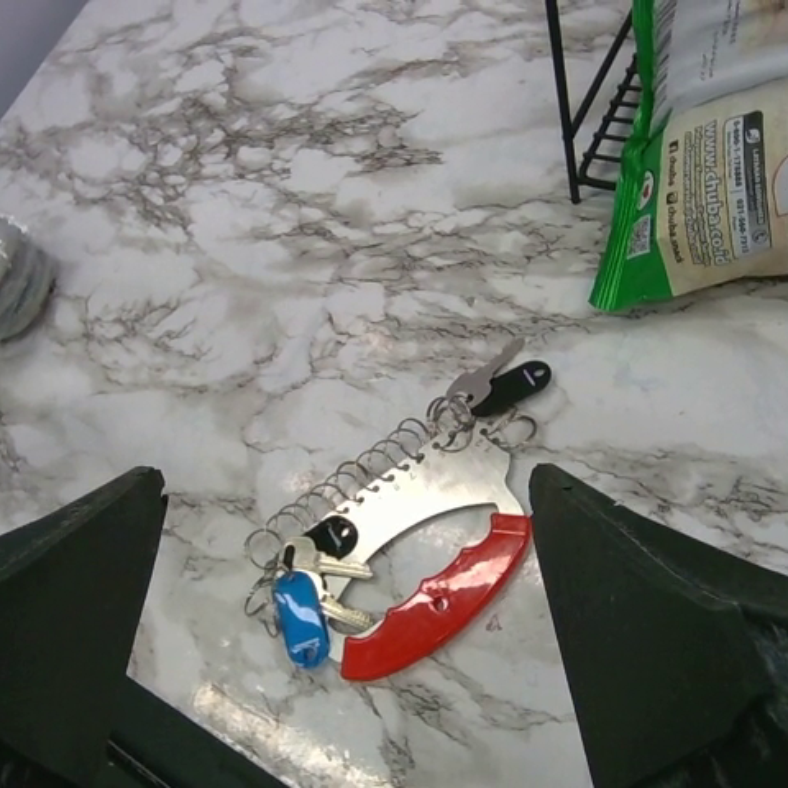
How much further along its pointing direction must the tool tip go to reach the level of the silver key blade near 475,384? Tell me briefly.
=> Close to 15.5 centimetres.
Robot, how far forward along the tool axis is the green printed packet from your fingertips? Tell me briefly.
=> Around 16.7 centimetres to go.
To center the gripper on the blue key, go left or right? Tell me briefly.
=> Hmm, left.
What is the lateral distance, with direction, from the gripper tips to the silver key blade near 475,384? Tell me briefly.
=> Estimate: 6.6 centimetres right.
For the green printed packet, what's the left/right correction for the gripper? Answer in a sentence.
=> It comes to 17.3 centimetres right.
